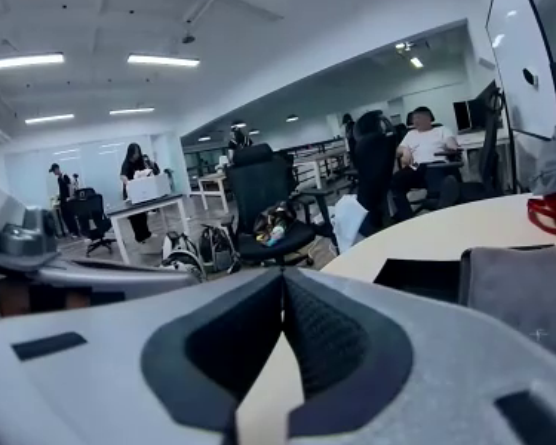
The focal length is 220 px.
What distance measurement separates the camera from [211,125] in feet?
14.779

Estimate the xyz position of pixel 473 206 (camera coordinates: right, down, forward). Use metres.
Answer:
(0.556, -0.011, 0.523)

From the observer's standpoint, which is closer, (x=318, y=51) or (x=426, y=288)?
(x=426, y=288)

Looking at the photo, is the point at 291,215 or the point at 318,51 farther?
the point at 318,51

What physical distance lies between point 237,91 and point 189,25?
5.323ft

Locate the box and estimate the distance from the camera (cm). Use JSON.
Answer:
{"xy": [427, 281], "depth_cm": 32.6}

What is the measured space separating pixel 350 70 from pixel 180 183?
4161mm

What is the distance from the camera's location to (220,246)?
2.097 m

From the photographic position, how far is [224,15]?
2.536m

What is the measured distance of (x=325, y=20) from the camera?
2305 millimetres

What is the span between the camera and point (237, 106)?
416.9cm

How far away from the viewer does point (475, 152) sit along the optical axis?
1595 millimetres

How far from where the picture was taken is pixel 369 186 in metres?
1.168

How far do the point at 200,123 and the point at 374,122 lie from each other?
4410mm

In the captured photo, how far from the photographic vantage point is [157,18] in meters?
2.348

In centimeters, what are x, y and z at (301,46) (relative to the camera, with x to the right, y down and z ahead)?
(37.4, -269.6, 274.2)

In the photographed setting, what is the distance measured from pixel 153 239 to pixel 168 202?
53.84 inches
